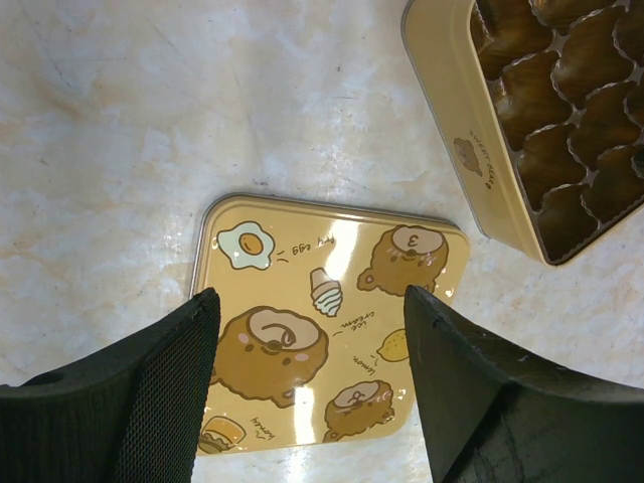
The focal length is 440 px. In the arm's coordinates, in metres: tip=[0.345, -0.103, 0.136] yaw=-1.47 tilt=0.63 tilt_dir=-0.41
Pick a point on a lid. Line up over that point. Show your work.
Lid: at (309, 266)
Going straight down, the gripper lands at: (248, 217)
Error right in the picture ≈ 0.037 m
Error up in the picture ≈ -0.035 m
Picture right, in the arm's axes = (cos(yaw), sin(yaw)) = (cos(-1.47), sin(-1.47)) = (0.101, -0.995)
Picture up, in the arm's axes = (-sin(yaw), cos(yaw)) = (0.995, 0.101)
Move = error right × picture right + error up × picture up = 0.037 × (0.101, -0.995) + (-0.035) × (0.995, 0.101) = (-0.031, -0.040) m
New position = tip + move = (0.345, -0.103) + (-0.031, -0.040) = (0.314, -0.143) m
Distance to move = √((-0.031)² + (-0.040)²) = 0.051 m
Lined up before the move (within 0.02 m)? 0.051 ≥ 0.02, so no
